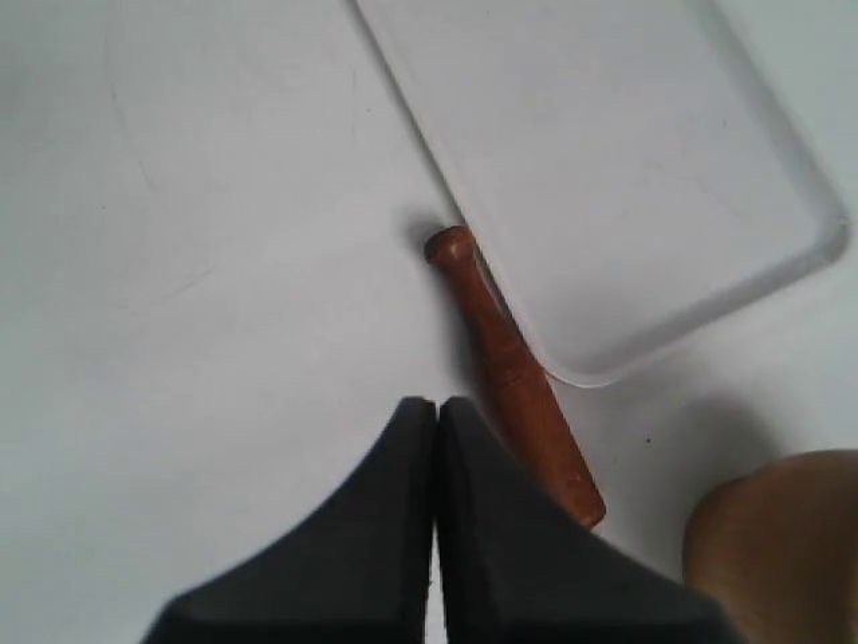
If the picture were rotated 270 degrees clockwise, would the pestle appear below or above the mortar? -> below
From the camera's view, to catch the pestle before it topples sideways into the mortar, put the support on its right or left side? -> right
